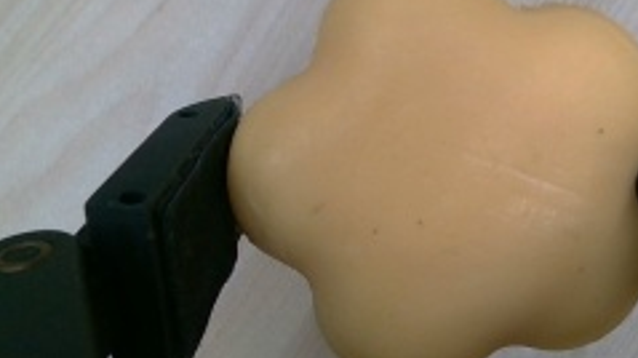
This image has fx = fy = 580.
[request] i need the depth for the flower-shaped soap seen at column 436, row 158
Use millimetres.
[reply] In this image, the depth of the flower-shaped soap seen at column 436, row 158 is roughly 79 millimetres.
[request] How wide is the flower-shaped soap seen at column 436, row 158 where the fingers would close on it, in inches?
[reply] To fit around the flower-shaped soap seen at column 436, row 158, the fingers should spread 2.3 inches.
